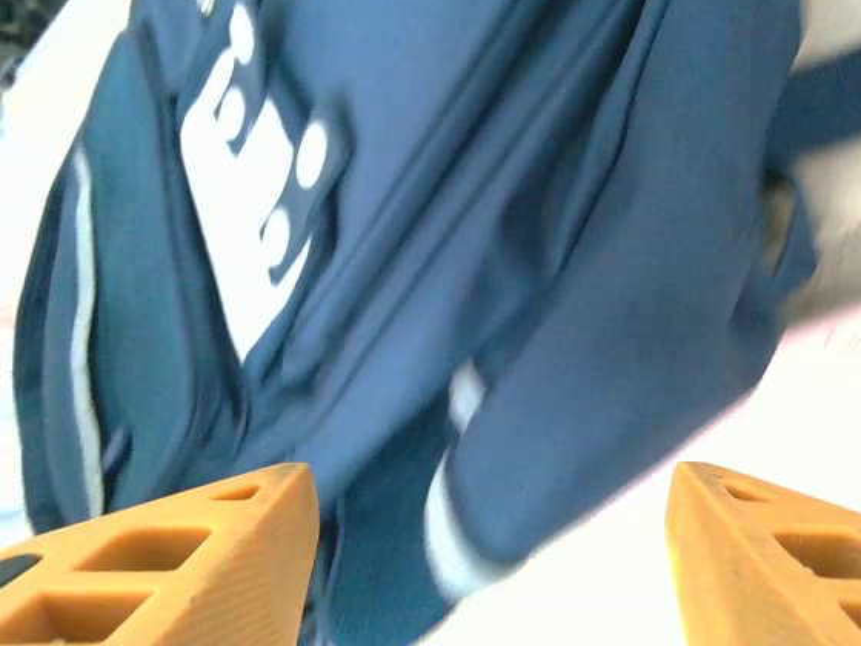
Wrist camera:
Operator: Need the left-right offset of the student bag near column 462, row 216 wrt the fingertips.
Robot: left by 0.3 in
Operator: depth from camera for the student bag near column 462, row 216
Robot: 5.8 in
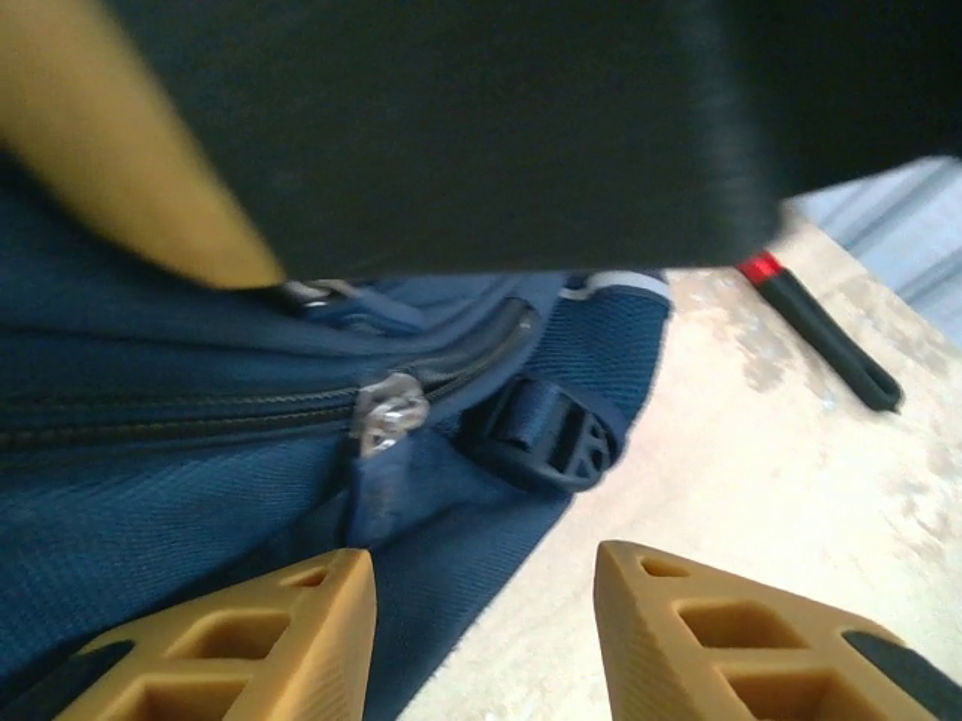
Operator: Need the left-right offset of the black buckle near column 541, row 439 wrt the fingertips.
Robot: right by 0.7 in
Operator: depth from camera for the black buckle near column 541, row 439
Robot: 6.4 in
